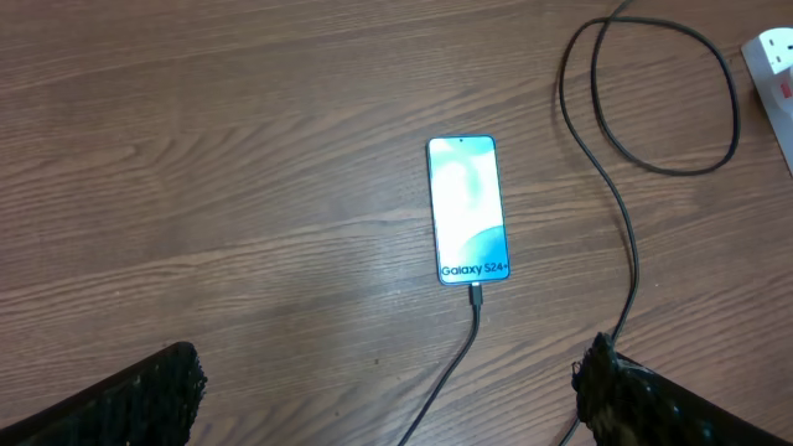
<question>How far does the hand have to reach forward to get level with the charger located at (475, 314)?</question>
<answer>26.1 centimeters or so.</answer>
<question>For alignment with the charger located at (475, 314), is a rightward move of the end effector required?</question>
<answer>yes</answer>
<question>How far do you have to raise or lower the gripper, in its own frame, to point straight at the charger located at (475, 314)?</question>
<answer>The gripper should go 19.4 centimeters down.</answer>
